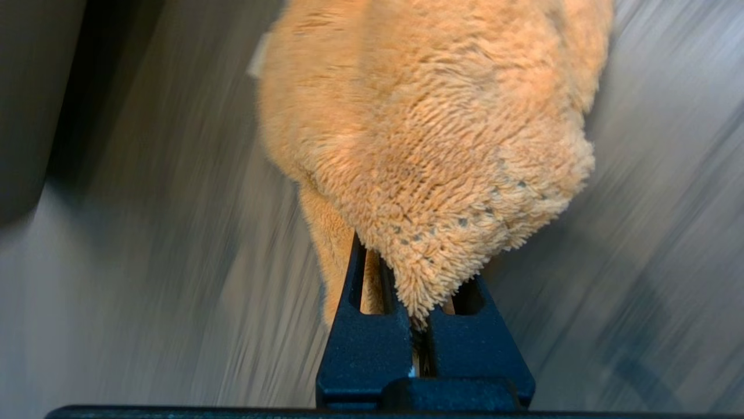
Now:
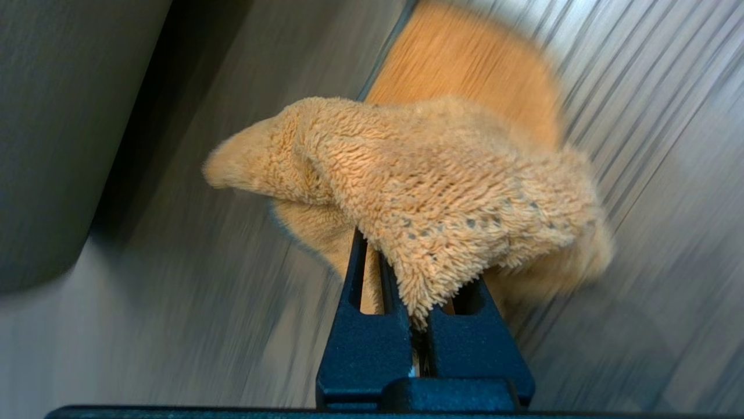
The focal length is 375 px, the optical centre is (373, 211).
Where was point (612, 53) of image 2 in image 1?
out of view
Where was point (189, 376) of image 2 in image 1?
[152, 323]
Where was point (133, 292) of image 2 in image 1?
[95, 243]
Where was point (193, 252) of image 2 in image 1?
[149, 198]
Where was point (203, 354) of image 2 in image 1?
[165, 301]
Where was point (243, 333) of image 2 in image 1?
[200, 278]
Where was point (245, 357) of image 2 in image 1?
[203, 301]
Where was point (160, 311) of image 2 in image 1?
[121, 260]
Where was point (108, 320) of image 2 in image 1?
[73, 273]
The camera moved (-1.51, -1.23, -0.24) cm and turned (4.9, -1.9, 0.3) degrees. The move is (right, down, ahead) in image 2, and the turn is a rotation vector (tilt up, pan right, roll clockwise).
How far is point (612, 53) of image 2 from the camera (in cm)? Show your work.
In image 1: out of view, so can't triangulate
Estimated depth ≈ 13.1 cm
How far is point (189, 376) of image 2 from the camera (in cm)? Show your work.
In image 1: (152, 323)
Lens distortion: small
Without the rotation = (152, 323) rotated by (-4.9, 1.9, -0.3) degrees = (163, 358)
Disparity in x = 163 − 189 = -26 px
Pixels from centre = 163 − 373 = -210 px
Depth = (focal length × move right − pixels from centre × move ahead) / disparity = (375 × (-1.51) − (-210) × (-0.24)) / (-26) = (-566.25 − 50.4) / (-26) = -616.65 / (-26) = 23.7 cm
